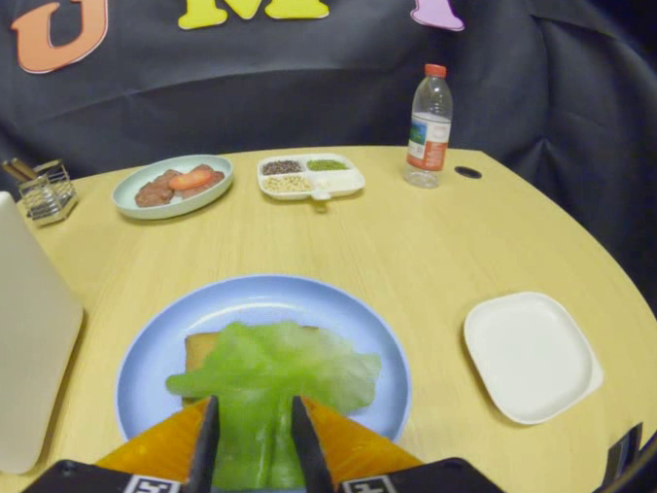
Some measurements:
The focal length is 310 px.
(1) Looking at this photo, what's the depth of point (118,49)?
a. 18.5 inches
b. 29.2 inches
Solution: a. 18.5 inches
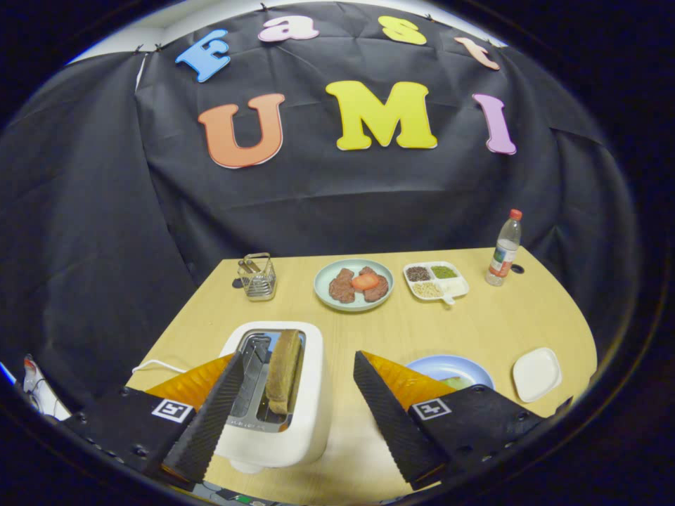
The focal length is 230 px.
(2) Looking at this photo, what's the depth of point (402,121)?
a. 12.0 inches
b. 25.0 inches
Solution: b. 25.0 inches
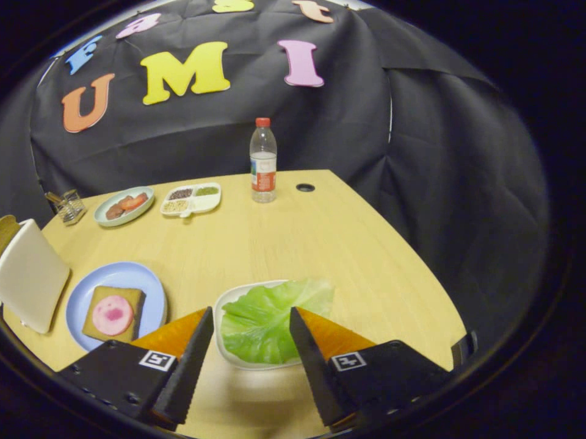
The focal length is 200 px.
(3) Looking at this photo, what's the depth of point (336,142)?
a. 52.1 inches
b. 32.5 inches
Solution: b. 32.5 inches
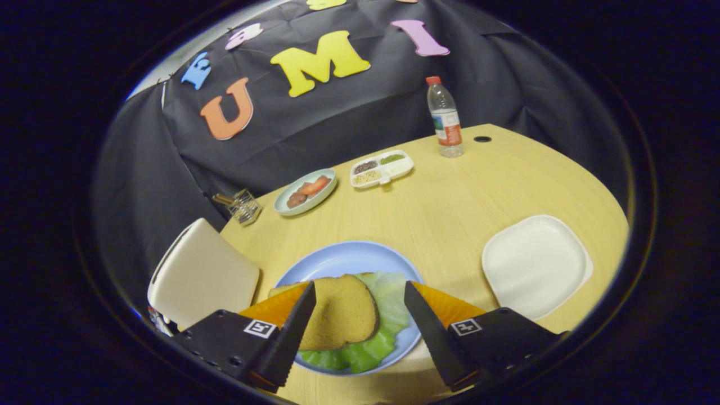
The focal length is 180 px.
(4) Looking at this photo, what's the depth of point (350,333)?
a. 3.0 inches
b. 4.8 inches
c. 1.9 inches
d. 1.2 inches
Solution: b. 4.8 inches
